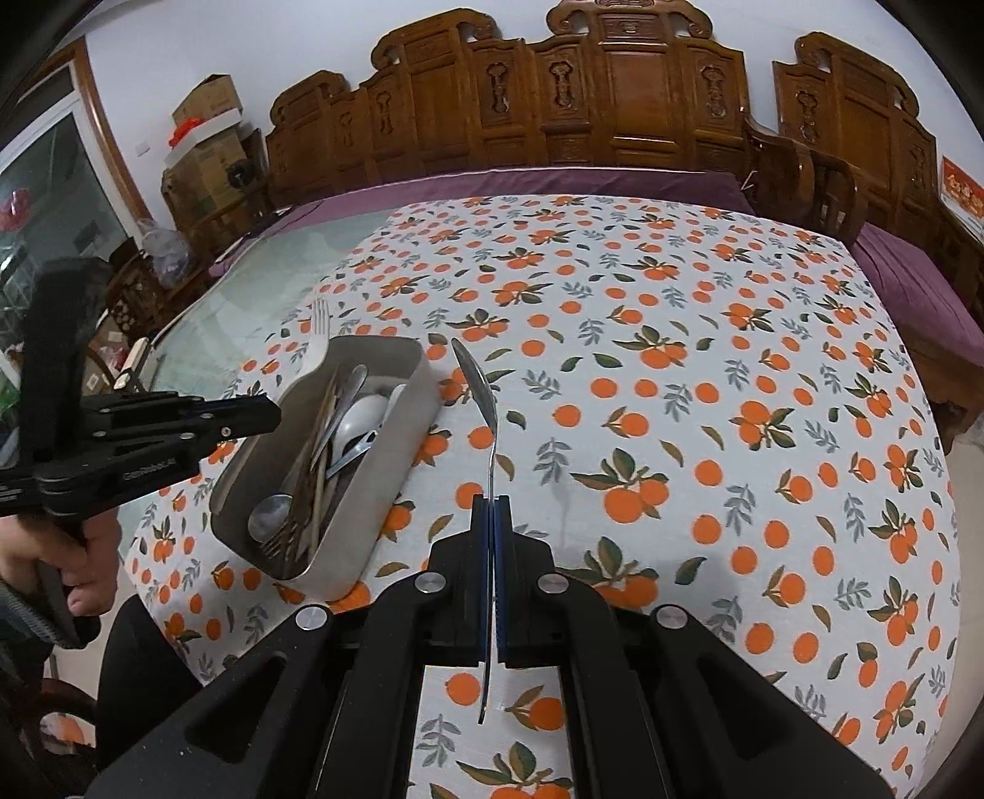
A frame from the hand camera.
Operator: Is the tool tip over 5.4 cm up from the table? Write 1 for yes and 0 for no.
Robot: 1
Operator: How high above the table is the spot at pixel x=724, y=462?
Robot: ~0.0 cm
